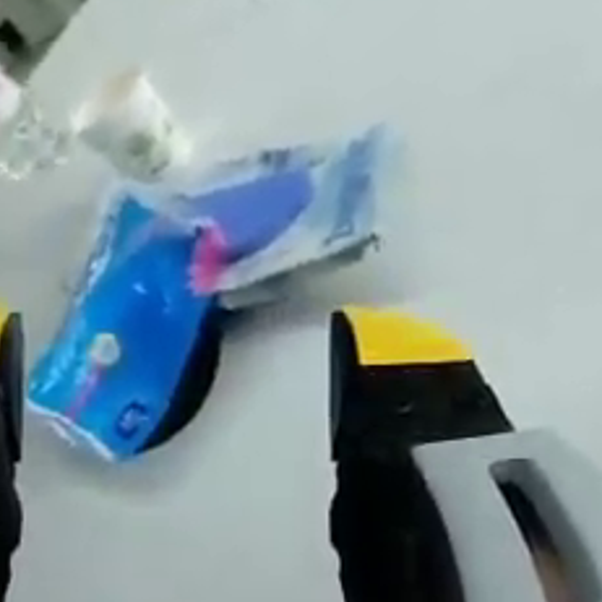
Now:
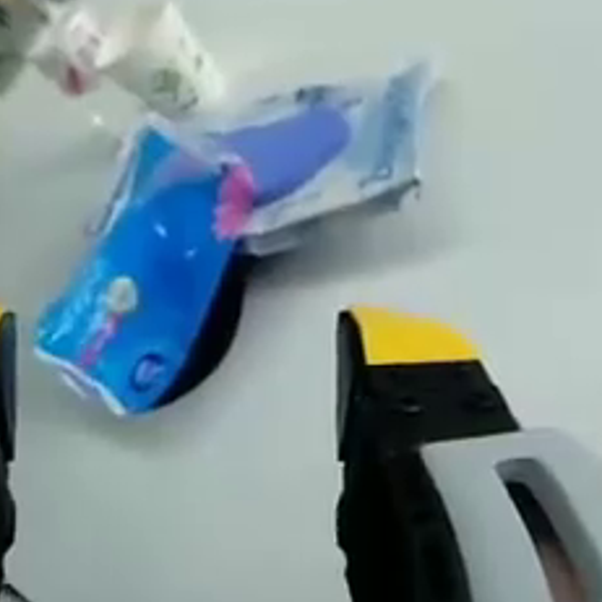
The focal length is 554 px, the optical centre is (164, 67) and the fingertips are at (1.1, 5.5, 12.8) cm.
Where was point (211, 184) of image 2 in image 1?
[185, 244]
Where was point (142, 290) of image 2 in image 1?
[123, 345]
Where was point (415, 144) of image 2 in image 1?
[376, 202]
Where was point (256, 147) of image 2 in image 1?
[226, 207]
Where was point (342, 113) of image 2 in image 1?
[307, 172]
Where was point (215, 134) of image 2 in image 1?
[186, 196]
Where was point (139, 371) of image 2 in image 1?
[124, 419]
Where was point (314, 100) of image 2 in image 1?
[278, 162]
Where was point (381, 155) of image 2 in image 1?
[342, 213]
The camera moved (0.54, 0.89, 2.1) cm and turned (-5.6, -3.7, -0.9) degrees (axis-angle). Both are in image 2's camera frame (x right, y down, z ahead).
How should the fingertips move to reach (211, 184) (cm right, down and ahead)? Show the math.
Match in image 1: (185, 244)
Lens distortion: small
With the camera's turn undone = (185, 244) rotated by (5.6, 3.7, 0.9) degrees = (218, 187)
Disparity in x = 218 − 211 = 7 px, too small to triangulate
Depth ≈ 26.8 cm
Right of the camera = (x − centre x) × depth / focal length = (211 − 164) × 26.8 / 554 = 2.3 cm
Down from the camera = (y − centre y) × depth / focal length = (184 − 67) × 26.8 / 554 = 5.7 cm
Offset = (right, down, depth) − fingertips = (2.3, 5.7, 26.8) − (1.1, 5.5, 12.8) = (1.2, 0.2, 14.0) cm
Between the fingers? no
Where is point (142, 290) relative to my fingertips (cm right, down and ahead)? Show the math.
Match in image 1: (123, 345)
Lens distortion: too large to triangulate
Depth ≈ 26.1 cm
Right of the camera ≈ -1.1 cm
Down from the camera ≈ 11.2 cm
Offset = (right, down, depth) − fingertips = (-1.1, 11.2, 26.1) − (1.1, 5.5, 12.8) = (-2.2, 5.7, 13.3) cm
Between the fingers? no
